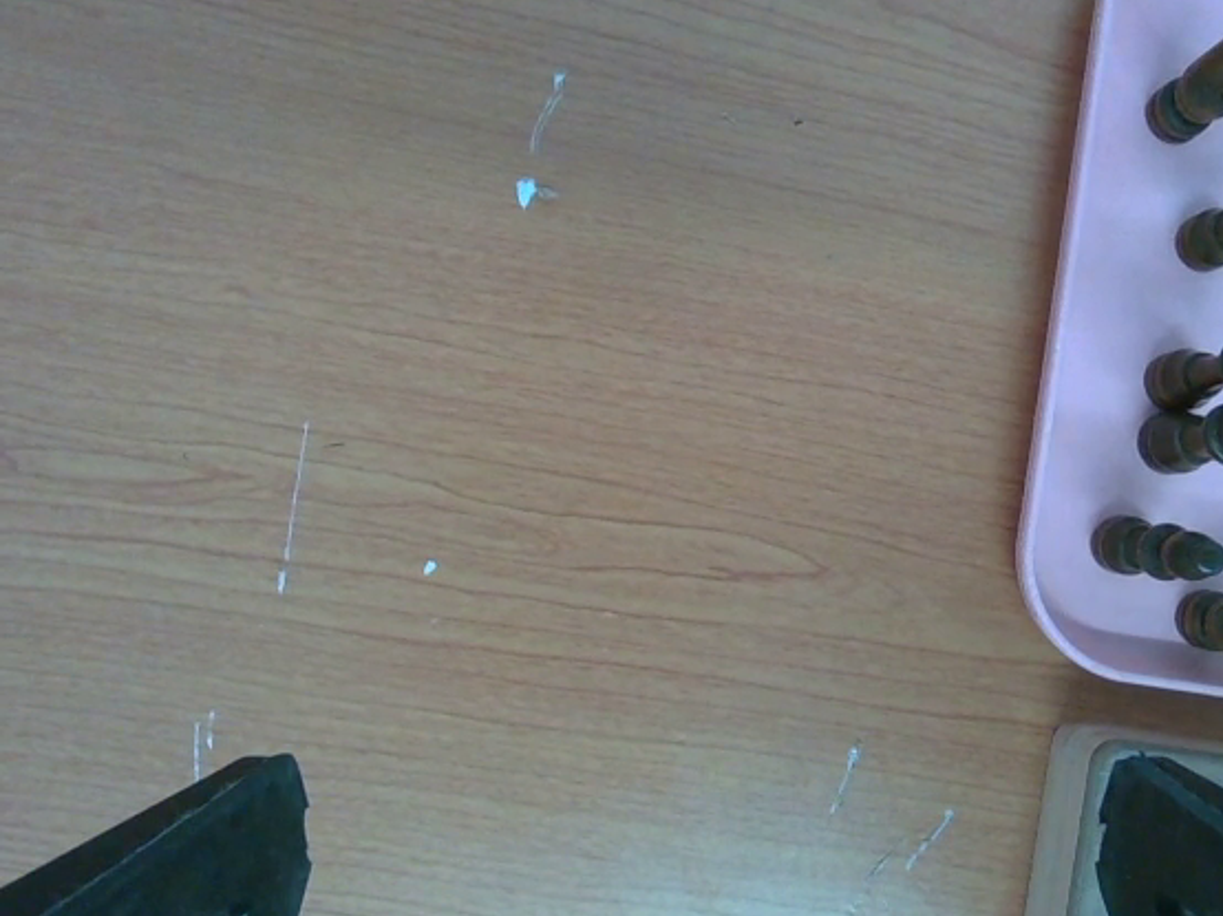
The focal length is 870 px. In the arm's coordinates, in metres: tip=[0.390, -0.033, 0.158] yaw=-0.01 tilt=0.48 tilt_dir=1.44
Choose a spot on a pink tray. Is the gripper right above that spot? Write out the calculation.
Pink tray: pixel (1131, 303)
Going straight down, the gripper lands at: (671, 647)
Gap right in the picture: about 0.129 m
Gap up in the picture: about 0.095 m
Picture right, in the arm's axes = (cos(yaw), sin(yaw)) = (cos(-0.01), sin(-0.01)) = (1.000, -0.010)
Picture up, in the arm's axes = (-sin(yaw), cos(yaw)) = (0.010, 1.000)
Move = gap right * picture right + gap up * picture up = 0.129 * (1.000, -0.010) + 0.095 * (0.010, 1.000) = (0.130, 0.094) m
Target = tip + move = (0.390, -0.033) + (0.130, 0.094) = (0.520, 0.061) m
Distance to move = sqrt(0.130^2 + 0.094^2) = 0.160 m
Lined up (within 0.02 m)? 0.160 >= 0.02, so no
